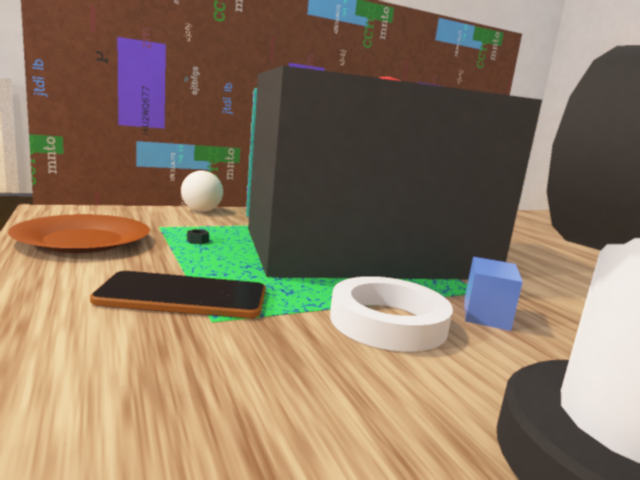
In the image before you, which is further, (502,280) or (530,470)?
(502,280)

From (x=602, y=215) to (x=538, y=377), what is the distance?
122 millimetres

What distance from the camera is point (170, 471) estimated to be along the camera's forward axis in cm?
23.7

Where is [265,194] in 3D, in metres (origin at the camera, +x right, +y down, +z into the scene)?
(-0.063, -0.052, 0.538)

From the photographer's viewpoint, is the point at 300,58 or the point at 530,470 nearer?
the point at 530,470

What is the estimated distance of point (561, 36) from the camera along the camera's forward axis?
13.135ft

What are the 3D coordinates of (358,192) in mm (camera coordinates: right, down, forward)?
(42, -52, 510)

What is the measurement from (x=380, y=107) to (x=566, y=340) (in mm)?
292

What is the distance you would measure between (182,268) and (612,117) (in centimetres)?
42.1

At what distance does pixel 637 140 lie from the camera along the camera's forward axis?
8.09 inches

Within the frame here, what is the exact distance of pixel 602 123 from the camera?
0.22m

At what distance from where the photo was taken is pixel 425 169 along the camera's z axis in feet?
1.71

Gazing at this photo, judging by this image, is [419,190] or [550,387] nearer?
[550,387]

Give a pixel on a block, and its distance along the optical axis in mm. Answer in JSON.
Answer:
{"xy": [492, 293], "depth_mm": 443}

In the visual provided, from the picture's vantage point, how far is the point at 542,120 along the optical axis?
4.19m

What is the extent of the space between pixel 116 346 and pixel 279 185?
0.732 ft

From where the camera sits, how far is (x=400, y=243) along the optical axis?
0.54 meters

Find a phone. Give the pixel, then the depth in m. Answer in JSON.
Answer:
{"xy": [181, 294], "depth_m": 0.425}

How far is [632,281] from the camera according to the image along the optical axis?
22.4 centimetres
